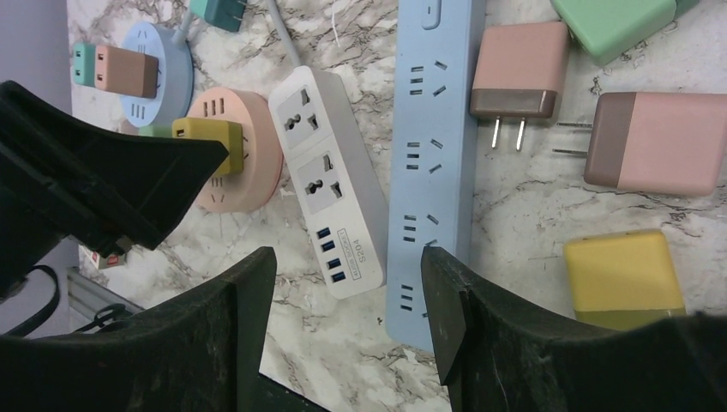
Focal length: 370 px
Give an estimate of the distance between the spot at [645, 84] and the spot at [517, 363]. [m]
Around 0.175 m

The spot at [387, 312] — depth (m)?
Around 0.232 m

Need the closer of the spot at [212, 360] and the spot at [645, 84] to the camera.
The spot at [212, 360]

distance camera the spot at [648, 98]
[m]
Around 0.152 m

Depth reading at the spot at [640, 169] (m)?
Around 0.154 m

